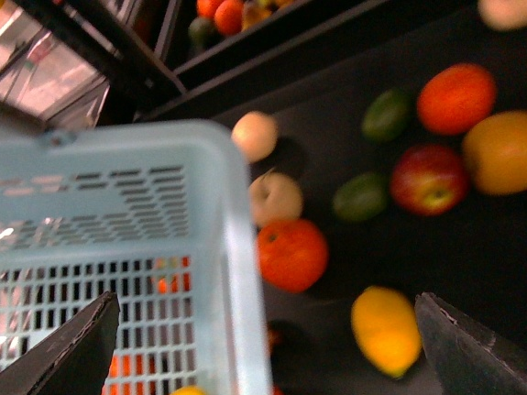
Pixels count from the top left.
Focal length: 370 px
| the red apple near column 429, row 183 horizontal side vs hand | right |
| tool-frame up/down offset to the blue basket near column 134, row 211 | down by 0.088 m |
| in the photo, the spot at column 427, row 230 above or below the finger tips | above |
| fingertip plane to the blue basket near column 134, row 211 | 0.220 m |
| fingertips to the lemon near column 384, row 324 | 0.314 m |
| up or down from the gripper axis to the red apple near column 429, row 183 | down |
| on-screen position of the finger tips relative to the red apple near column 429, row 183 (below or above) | below |
